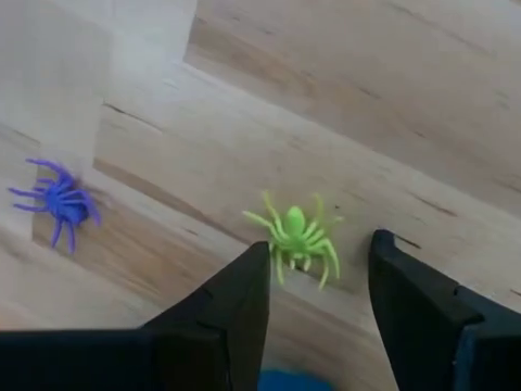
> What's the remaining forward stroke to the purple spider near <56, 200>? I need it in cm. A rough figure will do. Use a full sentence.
The axial distance from the jaws to the purple spider near <56, 200> is 2 cm.
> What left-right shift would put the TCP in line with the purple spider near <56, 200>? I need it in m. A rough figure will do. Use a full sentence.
The lateral shift required before the jaws line up with the purple spider near <56, 200> is 0.09 m left.
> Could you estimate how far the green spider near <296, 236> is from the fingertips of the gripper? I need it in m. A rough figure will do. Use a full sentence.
The green spider near <296, 236> is located 0.01 m from the end effector's fingertips.
